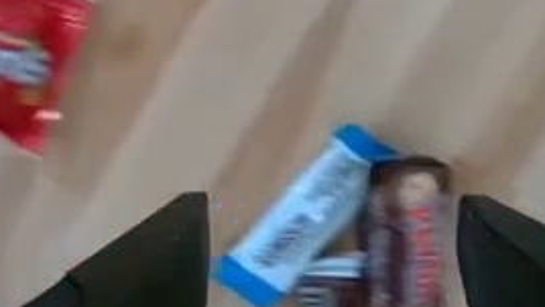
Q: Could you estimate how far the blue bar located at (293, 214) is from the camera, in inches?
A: around 11.6 in
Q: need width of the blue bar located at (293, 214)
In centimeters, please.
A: around 3.0 cm
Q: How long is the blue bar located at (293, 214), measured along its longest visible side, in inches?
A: around 3.7 in
